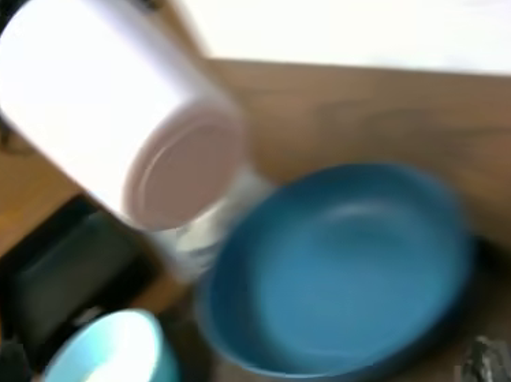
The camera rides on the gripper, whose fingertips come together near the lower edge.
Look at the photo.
the dark blue plate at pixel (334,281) forward distance from tips along the gripper's pointing direction ... 23.6 centimeters
left/right shift for the dark blue plate ... 7.7 centimeters to the right
